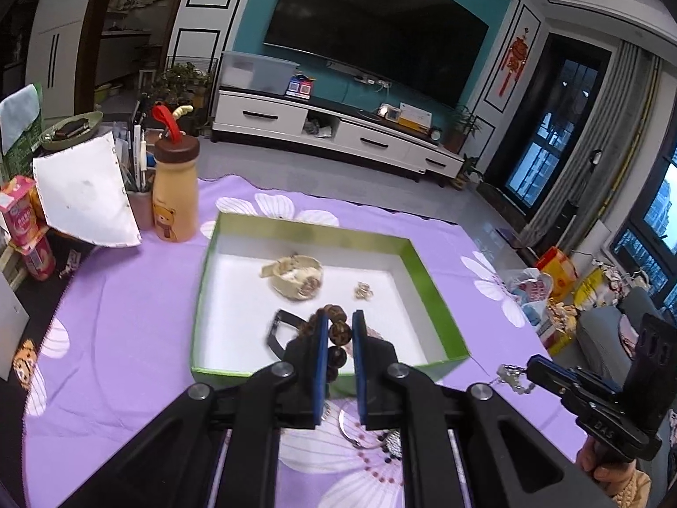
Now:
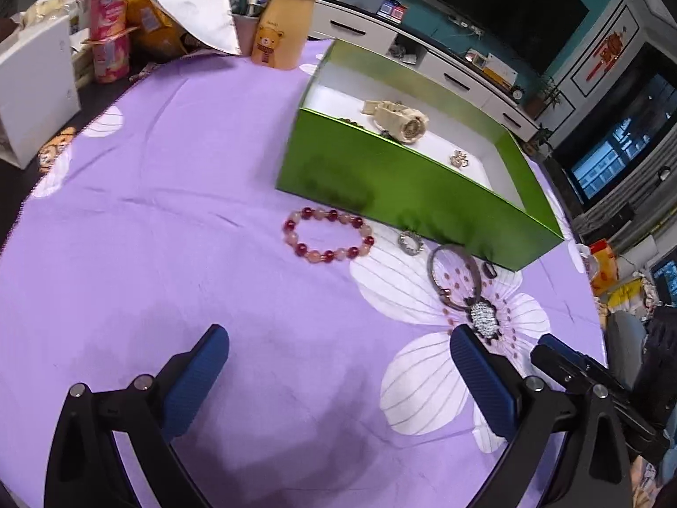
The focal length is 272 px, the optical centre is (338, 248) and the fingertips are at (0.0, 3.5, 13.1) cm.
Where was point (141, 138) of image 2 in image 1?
[90, 359]
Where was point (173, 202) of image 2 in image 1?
[136, 423]
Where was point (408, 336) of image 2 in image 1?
[330, 482]
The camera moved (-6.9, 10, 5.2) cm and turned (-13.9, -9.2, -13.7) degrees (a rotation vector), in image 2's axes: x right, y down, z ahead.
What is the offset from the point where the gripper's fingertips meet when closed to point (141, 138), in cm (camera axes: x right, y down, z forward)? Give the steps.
Same point in image 1: (90, 359)
Lens distortion: too large to triangulate
Estimated depth ≈ 17.3 cm
Right of the camera ≈ -16.8 cm
Down from the camera ≈ -9.3 cm
From the fingertips = (right, down, depth) − fingertips = (-16.8, -9.3, 17.3) − (0.0, 3.5, 13.1) = (-16.8, -12.8, 4.2) cm
Is that point where the fingertips would close? no
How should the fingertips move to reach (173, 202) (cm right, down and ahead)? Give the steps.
Same point in image 1: (136, 423)
Lens distortion: too large to triangulate
Estimated depth ≈ 16.0 cm
Right of the camera ≈ -11.3 cm
Down from the camera ≈ -3.1 cm
From the fingertips = (right, down, depth) − fingertips = (-11.3, -3.1, 16.0) − (0.0, 3.5, 13.1) = (-11.3, -6.6, 2.9) cm
Is that point where the fingertips would close? no
